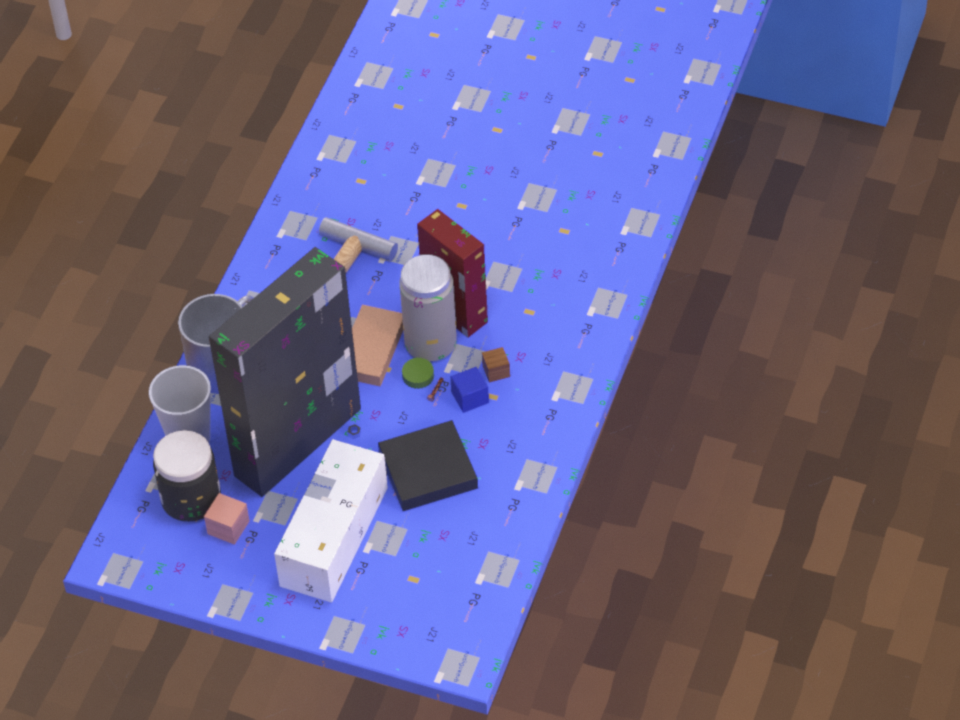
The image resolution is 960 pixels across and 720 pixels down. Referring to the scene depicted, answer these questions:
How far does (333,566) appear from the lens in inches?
130.42

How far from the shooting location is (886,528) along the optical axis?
422.6 centimetres

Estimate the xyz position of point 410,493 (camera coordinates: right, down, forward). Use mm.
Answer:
(-89, 170, 3417)

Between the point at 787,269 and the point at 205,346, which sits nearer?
the point at 205,346

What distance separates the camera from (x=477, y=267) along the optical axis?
3508 mm

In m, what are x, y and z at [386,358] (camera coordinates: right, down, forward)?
(-0.124, -0.002, 3.556)

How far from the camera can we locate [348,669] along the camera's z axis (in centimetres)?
330.9

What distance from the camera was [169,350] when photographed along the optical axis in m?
4.491

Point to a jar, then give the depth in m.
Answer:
[428,307], 3.481 m

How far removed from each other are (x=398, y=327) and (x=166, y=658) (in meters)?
0.823

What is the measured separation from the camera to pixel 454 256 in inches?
137.16

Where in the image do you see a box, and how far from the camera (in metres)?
[287,371], 3.328 metres

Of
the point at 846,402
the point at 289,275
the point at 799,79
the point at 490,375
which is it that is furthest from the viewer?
the point at 799,79

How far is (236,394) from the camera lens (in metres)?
3.295

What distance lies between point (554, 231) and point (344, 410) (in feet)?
1.402

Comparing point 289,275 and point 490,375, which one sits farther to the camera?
point 490,375

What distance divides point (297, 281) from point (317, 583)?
37.6 centimetres

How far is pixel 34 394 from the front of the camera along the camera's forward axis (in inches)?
174.95

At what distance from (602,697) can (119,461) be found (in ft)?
2.938
